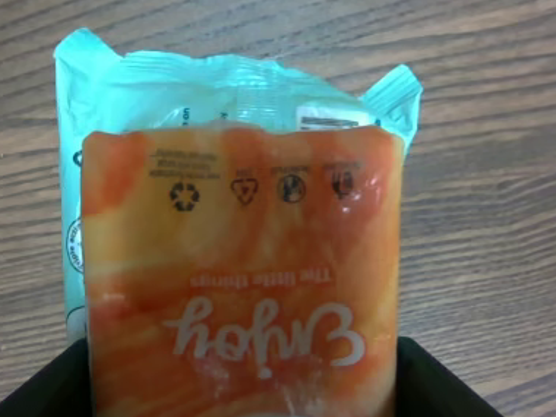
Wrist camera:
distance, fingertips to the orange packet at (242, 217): 4 cm
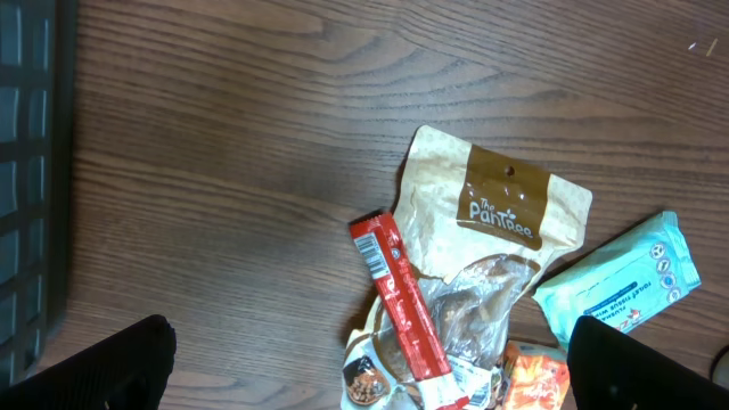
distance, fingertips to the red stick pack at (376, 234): 17 cm
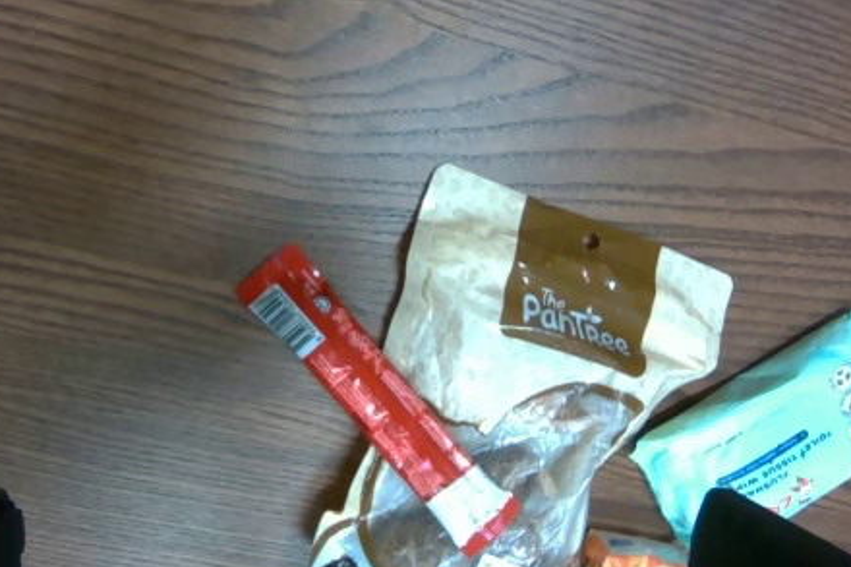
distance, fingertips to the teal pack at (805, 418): 29 cm
